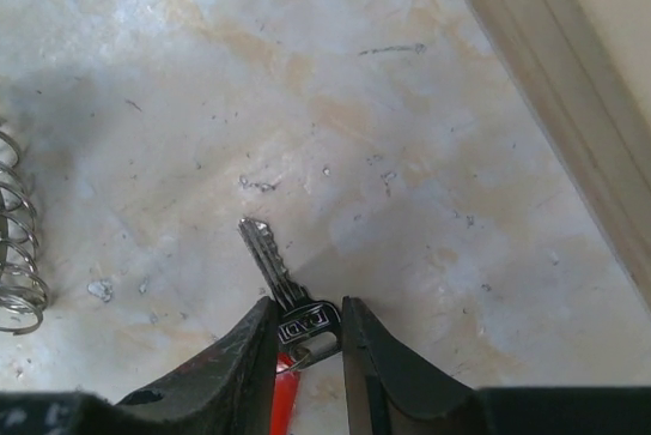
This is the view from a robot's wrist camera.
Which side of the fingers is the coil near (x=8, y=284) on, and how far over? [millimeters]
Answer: left: 102 millimeters
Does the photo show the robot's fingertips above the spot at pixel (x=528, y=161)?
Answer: no
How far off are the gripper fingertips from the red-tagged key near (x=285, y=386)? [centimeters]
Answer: 3.1 centimeters
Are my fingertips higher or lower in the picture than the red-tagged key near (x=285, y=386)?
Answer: higher
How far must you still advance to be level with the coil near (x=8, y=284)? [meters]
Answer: 0.009 meters
